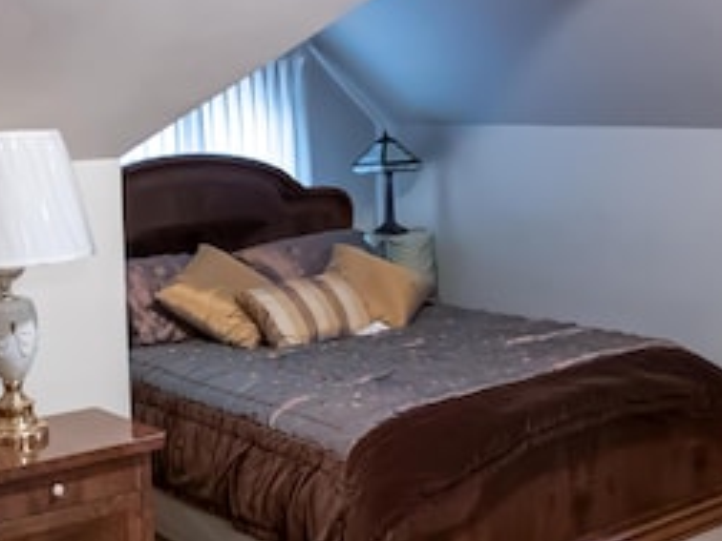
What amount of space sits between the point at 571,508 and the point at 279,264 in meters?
1.63

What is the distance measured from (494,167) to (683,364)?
195cm

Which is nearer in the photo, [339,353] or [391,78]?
[339,353]

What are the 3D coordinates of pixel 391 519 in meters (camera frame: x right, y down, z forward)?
(0.07, 0.60, 3.01)

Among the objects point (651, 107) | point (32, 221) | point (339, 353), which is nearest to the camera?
point (32, 221)

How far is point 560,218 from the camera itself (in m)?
5.37

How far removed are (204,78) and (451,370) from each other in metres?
1.16

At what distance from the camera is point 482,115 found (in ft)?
18.3

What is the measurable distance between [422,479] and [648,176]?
235cm

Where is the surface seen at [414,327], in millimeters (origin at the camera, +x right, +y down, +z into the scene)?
(190, 206, 4495)

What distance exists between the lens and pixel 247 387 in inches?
143

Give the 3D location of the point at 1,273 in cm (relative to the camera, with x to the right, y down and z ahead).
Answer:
(-85, 1, 292)

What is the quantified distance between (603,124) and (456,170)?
2.81ft

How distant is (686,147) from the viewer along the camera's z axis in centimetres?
488

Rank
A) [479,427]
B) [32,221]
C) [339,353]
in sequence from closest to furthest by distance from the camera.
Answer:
1. [32,221]
2. [479,427]
3. [339,353]

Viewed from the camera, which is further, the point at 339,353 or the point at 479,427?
the point at 339,353

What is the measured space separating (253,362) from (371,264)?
88cm

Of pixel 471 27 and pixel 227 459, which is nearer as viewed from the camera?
pixel 227 459

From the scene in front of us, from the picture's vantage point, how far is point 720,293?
4827mm

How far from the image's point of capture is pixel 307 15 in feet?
10.7

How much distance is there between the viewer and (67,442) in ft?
9.53

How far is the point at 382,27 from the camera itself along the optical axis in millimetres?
5326

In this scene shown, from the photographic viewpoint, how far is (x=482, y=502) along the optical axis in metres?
3.29
